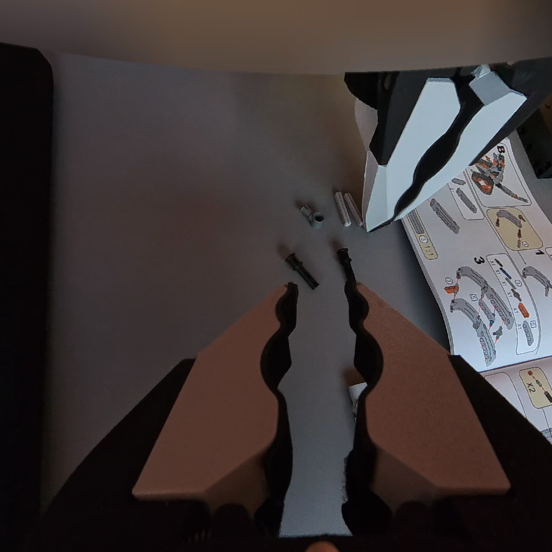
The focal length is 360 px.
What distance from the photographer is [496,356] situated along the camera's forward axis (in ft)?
0.64

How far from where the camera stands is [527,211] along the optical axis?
25.2 centimetres

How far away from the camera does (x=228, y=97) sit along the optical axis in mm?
256

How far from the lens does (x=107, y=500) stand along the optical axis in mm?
63

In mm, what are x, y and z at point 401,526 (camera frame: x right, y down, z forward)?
(20, 41, 51)

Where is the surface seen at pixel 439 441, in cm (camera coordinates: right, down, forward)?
(3.3, 3.4, 6.4)

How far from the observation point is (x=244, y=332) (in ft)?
0.35

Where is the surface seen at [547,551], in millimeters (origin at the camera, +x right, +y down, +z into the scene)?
(42, 43, 44)

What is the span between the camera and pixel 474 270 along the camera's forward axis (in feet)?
0.70

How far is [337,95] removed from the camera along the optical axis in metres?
0.27

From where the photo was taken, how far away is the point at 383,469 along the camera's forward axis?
63 millimetres

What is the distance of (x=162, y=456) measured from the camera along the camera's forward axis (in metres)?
0.07
